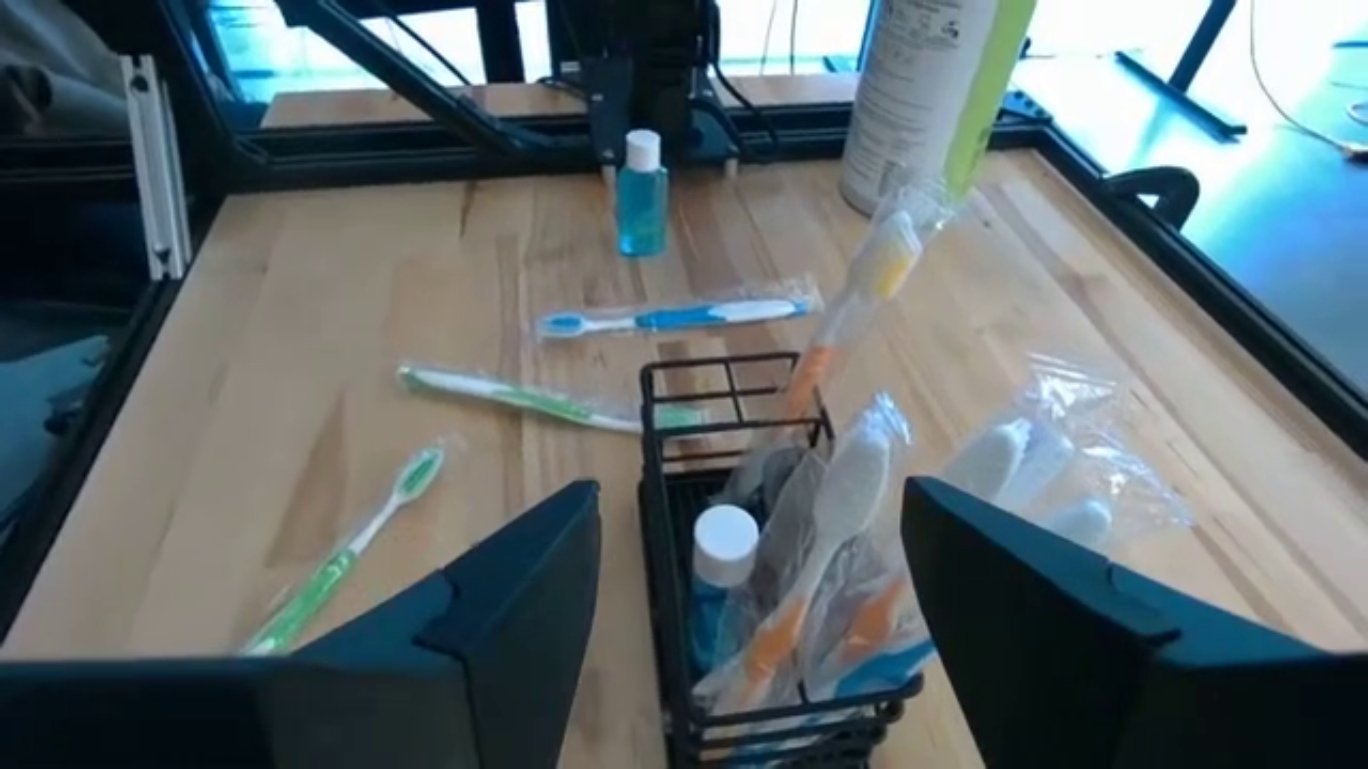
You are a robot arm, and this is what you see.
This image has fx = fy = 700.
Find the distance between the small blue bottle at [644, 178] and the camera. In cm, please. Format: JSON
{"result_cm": 47.5}
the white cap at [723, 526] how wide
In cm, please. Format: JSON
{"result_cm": 2.1}
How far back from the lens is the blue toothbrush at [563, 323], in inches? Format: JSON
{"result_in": 17.8}
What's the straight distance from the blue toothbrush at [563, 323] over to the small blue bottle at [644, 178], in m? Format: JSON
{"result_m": 0.116}
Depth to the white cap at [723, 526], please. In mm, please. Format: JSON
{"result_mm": 247}
